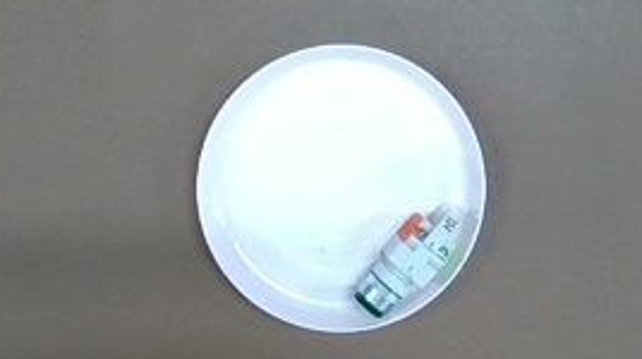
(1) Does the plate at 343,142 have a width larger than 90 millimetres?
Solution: yep
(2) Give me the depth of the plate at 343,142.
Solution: 60.5 centimetres or so.
